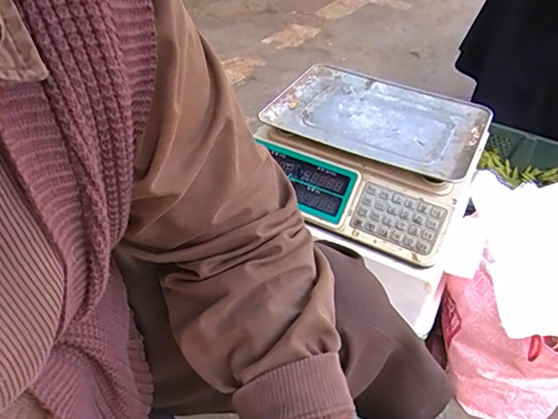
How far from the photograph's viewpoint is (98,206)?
21.9cm

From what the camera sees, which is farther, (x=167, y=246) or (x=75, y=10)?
(x=167, y=246)

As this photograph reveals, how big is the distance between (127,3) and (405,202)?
0.541 meters

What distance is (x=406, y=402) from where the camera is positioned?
19.37 inches

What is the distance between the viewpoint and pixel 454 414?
79.2cm

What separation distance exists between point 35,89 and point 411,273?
1.900ft

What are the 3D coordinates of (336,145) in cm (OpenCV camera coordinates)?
(8.7, -9.7, 71.9)

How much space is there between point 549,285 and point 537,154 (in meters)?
0.605

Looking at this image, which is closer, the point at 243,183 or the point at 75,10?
the point at 75,10

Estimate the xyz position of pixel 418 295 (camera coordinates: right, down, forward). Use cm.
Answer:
(19.9, 12.2, 68.1)

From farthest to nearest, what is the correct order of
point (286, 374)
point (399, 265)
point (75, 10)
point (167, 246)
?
point (399, 265), point (167, 246), point (286, 374), point (75, 10)

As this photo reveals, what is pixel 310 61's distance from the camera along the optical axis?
191.6 cm

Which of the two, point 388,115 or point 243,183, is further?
point 388,115

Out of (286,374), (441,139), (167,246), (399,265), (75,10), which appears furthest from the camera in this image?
(441,139)

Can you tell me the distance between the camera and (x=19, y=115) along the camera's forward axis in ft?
0.611

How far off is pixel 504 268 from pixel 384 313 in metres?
0.456

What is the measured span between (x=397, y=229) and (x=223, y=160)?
439 millimetres

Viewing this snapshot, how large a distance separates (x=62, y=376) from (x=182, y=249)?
0.104 metres

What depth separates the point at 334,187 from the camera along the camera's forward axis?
710 millimetres

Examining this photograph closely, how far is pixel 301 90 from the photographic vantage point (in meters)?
0.837

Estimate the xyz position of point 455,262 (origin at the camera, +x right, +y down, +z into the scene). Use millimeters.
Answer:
(284, 86, 767)

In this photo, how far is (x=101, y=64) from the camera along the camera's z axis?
0.200 metres

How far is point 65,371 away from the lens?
11.25 inches
